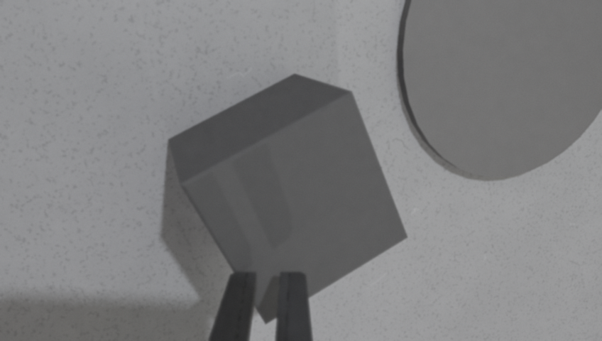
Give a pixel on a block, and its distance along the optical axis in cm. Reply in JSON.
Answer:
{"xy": [289, 186], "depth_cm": 10.7}

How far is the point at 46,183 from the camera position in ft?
0.430

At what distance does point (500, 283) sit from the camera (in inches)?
8.08

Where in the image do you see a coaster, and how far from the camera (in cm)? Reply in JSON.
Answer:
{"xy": [500, 79], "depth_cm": 16.8}

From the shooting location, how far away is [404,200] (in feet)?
0.572

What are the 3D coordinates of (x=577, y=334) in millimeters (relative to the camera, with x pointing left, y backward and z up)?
(-144, -235, -85)

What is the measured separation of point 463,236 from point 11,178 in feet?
0.539

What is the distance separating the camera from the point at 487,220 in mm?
191

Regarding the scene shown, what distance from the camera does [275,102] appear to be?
0.407ft

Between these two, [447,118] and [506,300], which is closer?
[447,118]

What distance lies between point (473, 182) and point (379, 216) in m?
0.082

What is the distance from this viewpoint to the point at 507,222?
196mm

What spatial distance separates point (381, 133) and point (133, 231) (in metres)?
0.090

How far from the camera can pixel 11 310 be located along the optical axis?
13.8 cm

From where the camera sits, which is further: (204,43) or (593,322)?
(593,322)

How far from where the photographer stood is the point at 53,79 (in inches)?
4.88

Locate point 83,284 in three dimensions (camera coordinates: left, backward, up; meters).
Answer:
(0.069, -0.143, -0.036)

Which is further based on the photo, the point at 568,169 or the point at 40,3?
the point at 568,169

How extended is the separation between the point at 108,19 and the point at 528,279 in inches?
7.98
